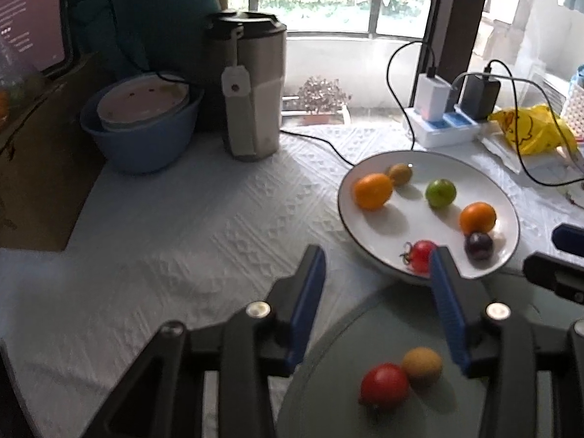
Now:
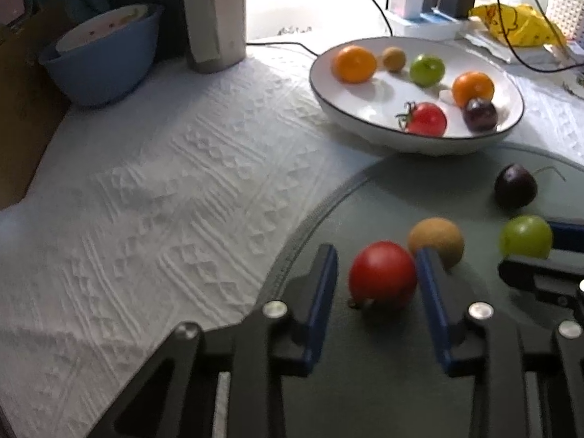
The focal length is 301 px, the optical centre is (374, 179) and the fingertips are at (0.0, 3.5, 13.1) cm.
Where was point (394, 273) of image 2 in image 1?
[393, 388]
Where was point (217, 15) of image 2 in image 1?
[256, 116]
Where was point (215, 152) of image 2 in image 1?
[253, 257]
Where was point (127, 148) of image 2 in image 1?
[170, 232]
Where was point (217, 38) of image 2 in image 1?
[255, 139]
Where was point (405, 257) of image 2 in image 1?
[402, 376]
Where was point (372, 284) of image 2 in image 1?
[378, 394]
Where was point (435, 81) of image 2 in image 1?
[447, 204]
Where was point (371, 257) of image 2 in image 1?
[377, 374]
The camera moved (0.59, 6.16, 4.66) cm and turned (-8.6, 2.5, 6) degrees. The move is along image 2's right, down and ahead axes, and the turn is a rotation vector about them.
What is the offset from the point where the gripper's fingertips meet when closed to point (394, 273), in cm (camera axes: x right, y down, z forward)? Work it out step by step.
In image 1: (393, 388)
Lens distortion: too large to triangulate
Estimated depth ≈ 11.4 cm
Right of the camera = (x - centre x) × depth / focal length = (394 - 374) × 11.4 / 301 = 0.8 cm
Down from the camera = (y - centre y) × depth / focal length = (273 - 179) × 11.4 / 301 = 3.6 cm
From the fingertips = (right, down, depth) - fingertips = (0.8, 3.6, 11.4) - (0.0, 3.5, 13.1) = (0.8, 0.1, -1.7) cm
Between the fingers? yes
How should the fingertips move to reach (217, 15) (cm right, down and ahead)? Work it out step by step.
In image 1: (256, 116)
Lens distortion: too large to triangulate
Estimated depth ≈ 23.2 cm
Right of the camera ≈ -15.3 cm
Down from the camera ≈ -16.0 cm
From the fingertips = (right, down, depth) - fingertips = (-15.3, -16.0, 23.2) - (0.0, 3.5, 13.1) = (-15.3, -19.5, 10.1) cm
Between the fingers? no
